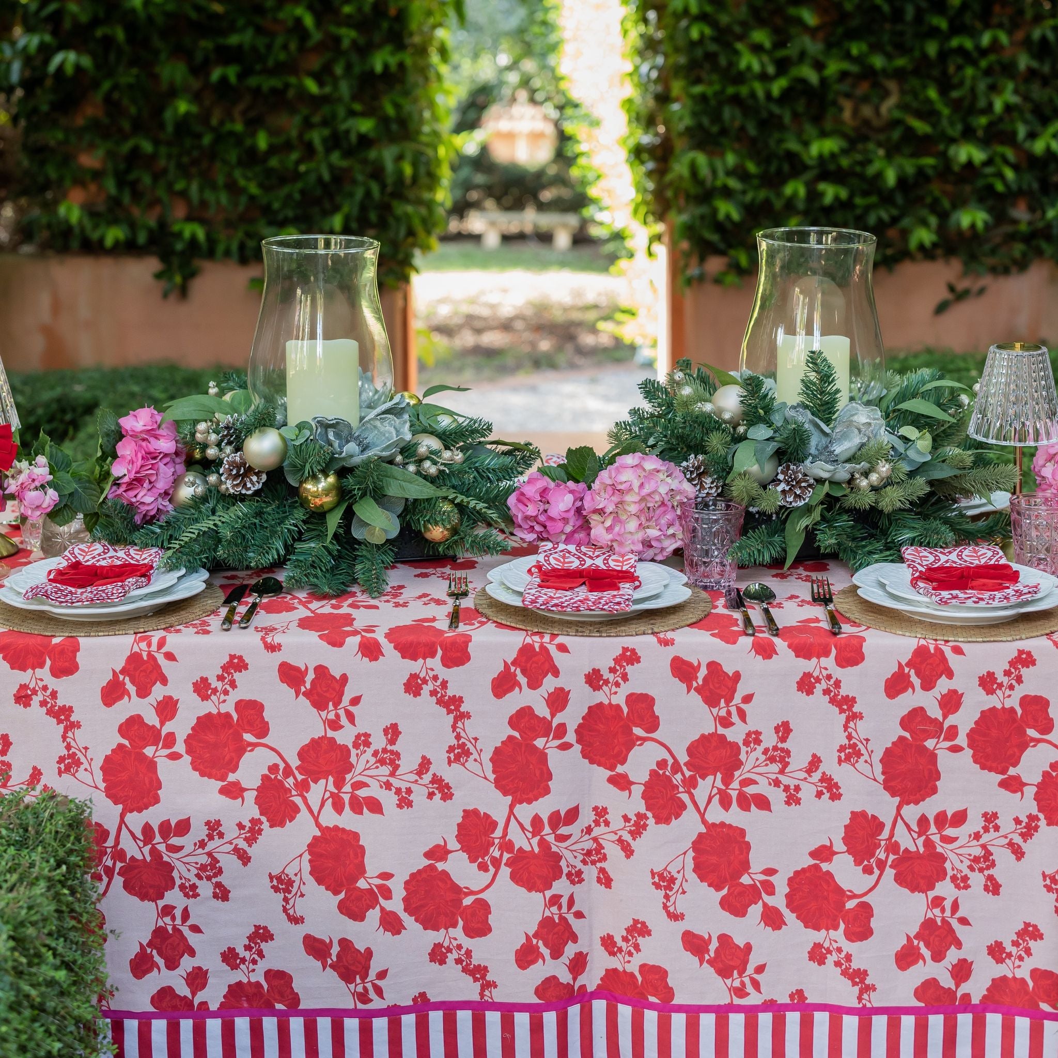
Let me know the length of the white charger plate at 637,606. [metres] Answer in JSON.
=> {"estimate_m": 0.32}
If you measured the red and white patterned napkin at 96,575 with a tape, what would you get along its longest side? [metres] Answer in JSON.
=> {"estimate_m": 0.23}
how long the woven straw placemat at 597,627 in real life
[metres] Answer in JSON.
=> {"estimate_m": 0.37}
